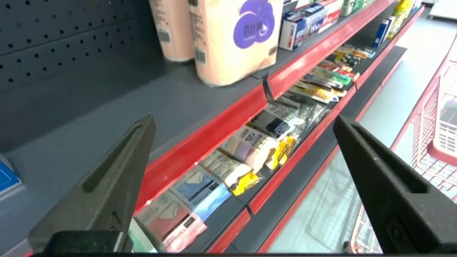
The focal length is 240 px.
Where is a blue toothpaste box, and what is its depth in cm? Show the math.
Pixel: (198, 188)
Edge pixels: (188, 205), (214, 176)
Size in pixels = sqrt((214 - 188)^2 + (205 - 176)^2) = 39 px
Actual size ≈ 11.6 cm
Distance = focal length * actual size / size in pixels = 240 * 11.6 / 39 = 71.4 cm
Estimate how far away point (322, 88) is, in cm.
107.7
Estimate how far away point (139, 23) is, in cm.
50.5
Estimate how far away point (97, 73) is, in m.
0.44
